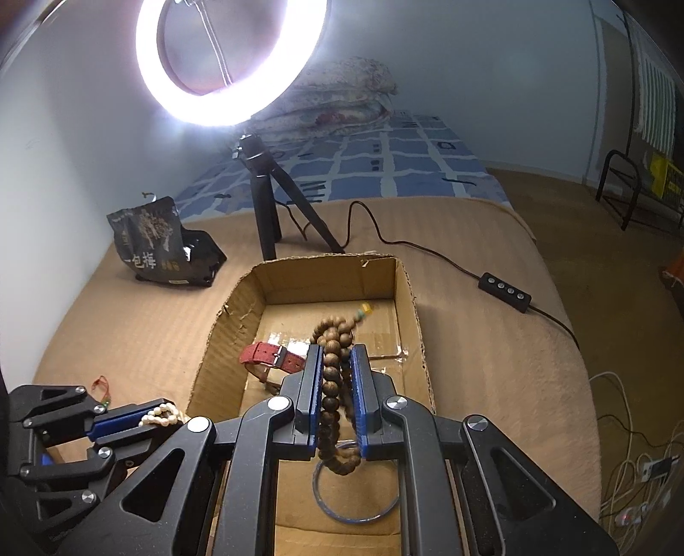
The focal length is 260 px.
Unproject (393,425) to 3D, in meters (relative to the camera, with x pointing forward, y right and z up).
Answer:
(0.072, 0.018, -0.044)

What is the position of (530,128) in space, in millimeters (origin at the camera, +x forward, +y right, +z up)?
(1019, 1141, 916)

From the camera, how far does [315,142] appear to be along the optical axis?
2.893 feet

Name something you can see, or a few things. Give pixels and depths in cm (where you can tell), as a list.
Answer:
- black tripod (265,205): 28.6 cm
- thin metal bangle (364,516)
- brown wooden bead strand (331,377)
- red-strap watch (267,357): 19.6 cm
- black snack bag (158,244): 34.3 cm
- open cardboard box (325,274): 28.0 cm

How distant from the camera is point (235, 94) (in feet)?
0.655

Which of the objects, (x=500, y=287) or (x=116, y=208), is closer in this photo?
(x=500, y=287)

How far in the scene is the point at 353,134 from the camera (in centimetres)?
88.7

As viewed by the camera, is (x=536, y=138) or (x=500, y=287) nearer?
(x=500, y=287)

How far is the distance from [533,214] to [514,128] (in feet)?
2.008

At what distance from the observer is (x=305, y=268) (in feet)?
0.907

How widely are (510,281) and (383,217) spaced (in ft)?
0.740

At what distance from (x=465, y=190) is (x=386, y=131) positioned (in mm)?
571

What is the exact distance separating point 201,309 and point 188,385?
11.7cm

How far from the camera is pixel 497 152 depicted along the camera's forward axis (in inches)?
47.49

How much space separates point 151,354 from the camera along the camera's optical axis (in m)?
0.287

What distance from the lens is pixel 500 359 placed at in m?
0.216

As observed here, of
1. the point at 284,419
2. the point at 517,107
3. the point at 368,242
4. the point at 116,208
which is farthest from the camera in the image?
the point at 517,107

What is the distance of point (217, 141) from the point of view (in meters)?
0.958
